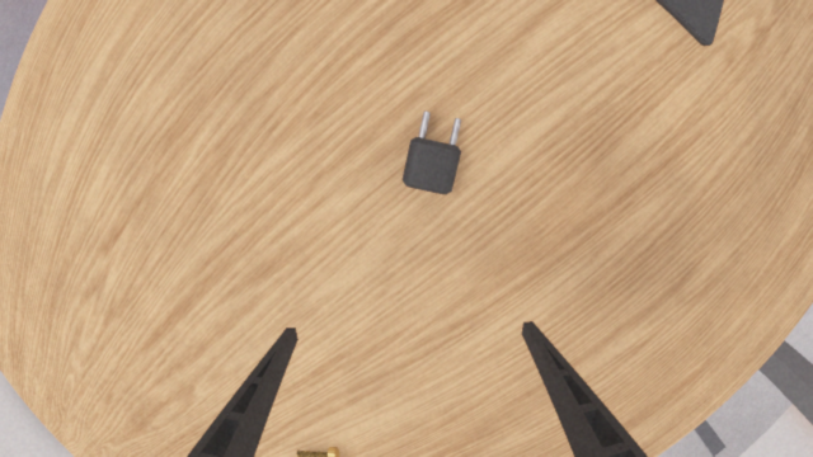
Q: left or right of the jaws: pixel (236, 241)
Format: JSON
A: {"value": "left"}
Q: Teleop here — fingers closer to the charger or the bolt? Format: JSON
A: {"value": "charger"}
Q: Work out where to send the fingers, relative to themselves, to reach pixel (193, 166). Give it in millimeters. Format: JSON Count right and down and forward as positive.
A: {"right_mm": -155, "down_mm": -38, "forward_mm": 132}
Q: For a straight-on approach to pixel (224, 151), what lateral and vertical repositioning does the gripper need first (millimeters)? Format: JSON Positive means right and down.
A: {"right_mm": -127, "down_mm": -47}
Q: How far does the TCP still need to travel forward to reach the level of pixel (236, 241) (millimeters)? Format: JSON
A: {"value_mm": 131}
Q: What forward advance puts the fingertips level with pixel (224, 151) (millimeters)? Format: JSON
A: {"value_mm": 132}
